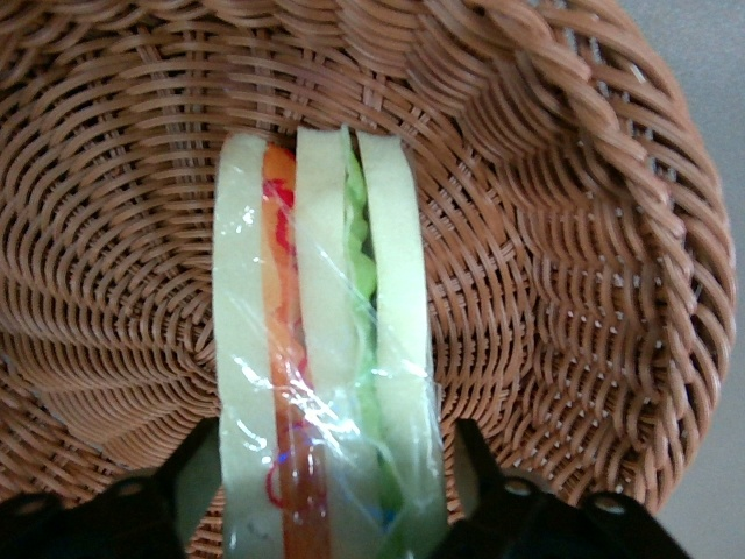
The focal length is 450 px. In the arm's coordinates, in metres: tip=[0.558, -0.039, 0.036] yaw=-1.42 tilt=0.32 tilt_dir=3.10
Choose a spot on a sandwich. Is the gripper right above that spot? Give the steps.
Sandwich: pixel (320, 349)
Spot straight below the gripper: (348, 389)
Gap right in the picture ≈ 0.002 m
Gap up in the picture ≈ 0.062 m
Picture right, in the arm's axes = (cos(yaw), sin(yaw)) = (cos(-1.42), sin(-1.42)) = (0.150, -0.989)
Picture up, in the arm's axes = (-sin(yaw), cos(yaw)) = (0.989, 0.150)
Move = gap right × picture right + gap up × picture up = 0.002 × (0.150, -0.989) + 0.062 × (0.989, 0.150) = (0.062, 0.007) m
Target = tip + move = (0.558, -0.039) + (0.062, 0.007) = (0.620, -0.032) m
Distance to move = √(0.062² + 0.007²) = 0.062 m
Lined up (within 0.02 m)? 0.062 ≥ 0.02, so no
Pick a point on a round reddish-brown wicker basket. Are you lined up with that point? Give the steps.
Round reddish-brown wicker basket: pixel (559, 233)
Spot straight below the gripper: (348, 389)
Gap right in the picture ≈ 0.066 m
Gap up in the picture ≈ 0.074 m
Picture right, in the arm's axes = (cos(yaw), sin(yaw)) = (cos(-1.42), sin(-1.42)) = (0.150, -0.989)
Picture up, in the arm's axes = (-sin(yaw), cos(yaw)) = (0.989, 0.150)
Move = gap right × picture right + gap up × picture up = 0.066 × (0.150, -0.989) + 0.074 × (0.989, 0.150) = (0.083, -0.054) m
Target = tip + move = (0.558, -0.039) + (0.083, -0.054) = (0.641, -0.093) m
Distance to move = √(0.083² + (-0.054)²) = 0.099 m
Lined up (within 0.02 m)? 0.099 ≥ 0.02, so no
